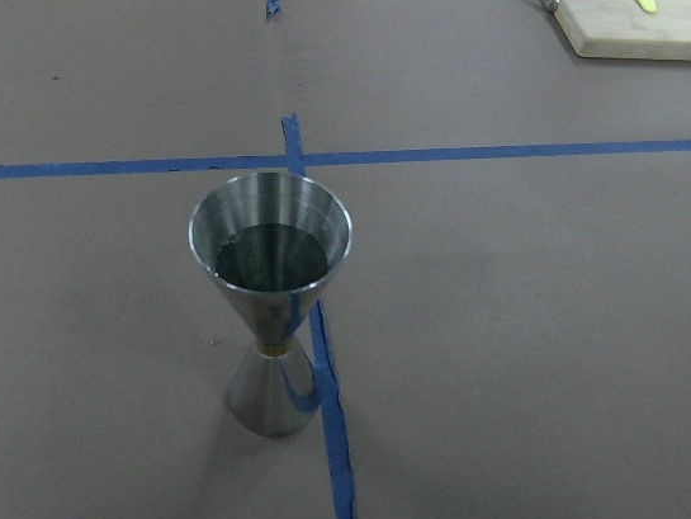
viewer distance to point (680, 64): 18.2 in.
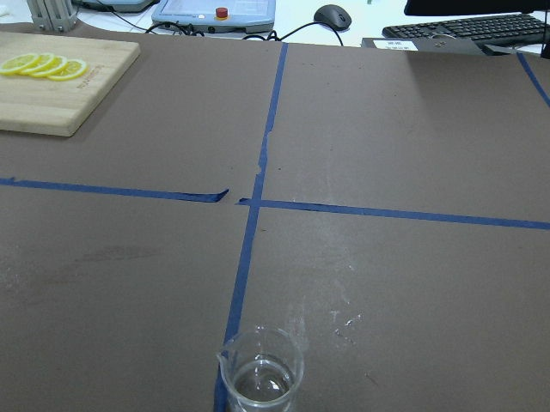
viewer distance to point (357, 299): 13.3 in.
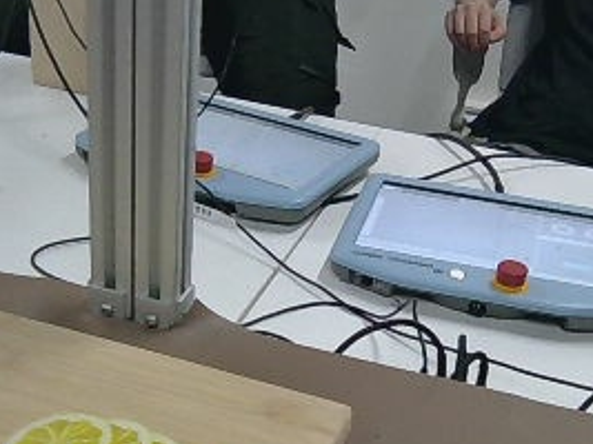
viewer distance to point (591, 72): 68.4 in.
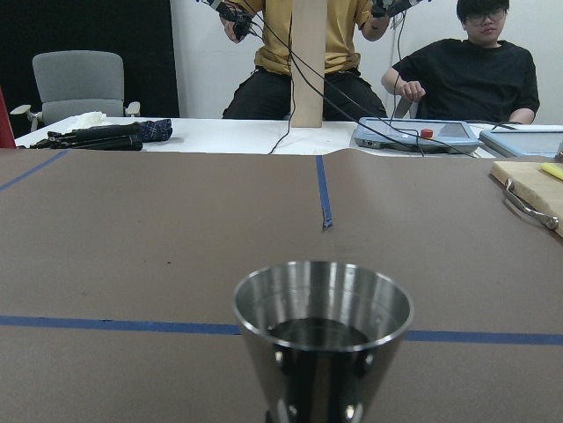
viewer distance to point (184, 71): 92.2 in.
